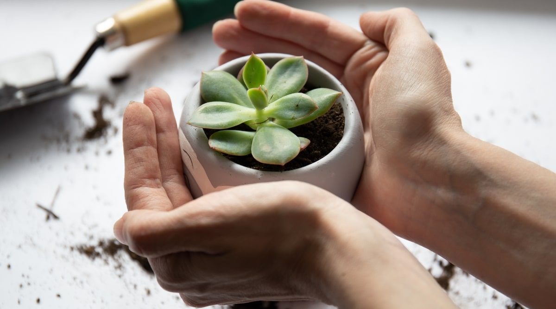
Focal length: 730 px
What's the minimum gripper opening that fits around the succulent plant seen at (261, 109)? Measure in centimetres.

About 7.7 cm across.

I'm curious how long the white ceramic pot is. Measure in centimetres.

That's around 9.3 cm.

